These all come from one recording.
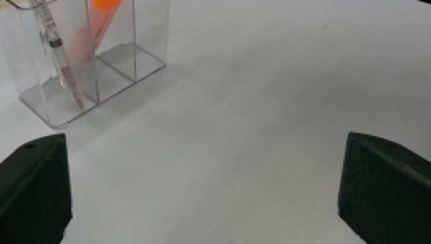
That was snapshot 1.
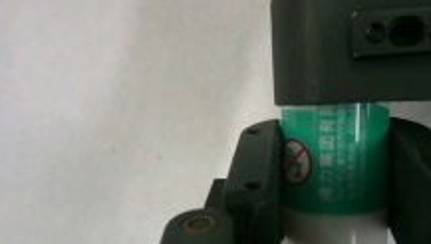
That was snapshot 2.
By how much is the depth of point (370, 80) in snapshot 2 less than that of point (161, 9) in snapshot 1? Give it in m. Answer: 0.227 m
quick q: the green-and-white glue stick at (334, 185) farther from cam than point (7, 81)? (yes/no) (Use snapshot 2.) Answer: no
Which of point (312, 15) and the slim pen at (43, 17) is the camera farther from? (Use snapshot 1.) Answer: point (312, 15)
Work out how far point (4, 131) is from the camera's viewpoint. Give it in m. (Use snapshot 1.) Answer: approximately 0.260 m
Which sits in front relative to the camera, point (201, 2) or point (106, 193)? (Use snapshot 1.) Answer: point (106, 193)
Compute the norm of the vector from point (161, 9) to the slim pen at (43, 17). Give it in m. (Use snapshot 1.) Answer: approximately 0.107 m
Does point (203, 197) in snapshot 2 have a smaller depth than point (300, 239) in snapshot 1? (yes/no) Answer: yes
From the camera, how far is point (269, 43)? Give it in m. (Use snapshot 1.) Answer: approximately 0.391 m
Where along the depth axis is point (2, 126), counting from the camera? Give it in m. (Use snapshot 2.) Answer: approximately 0.173 m
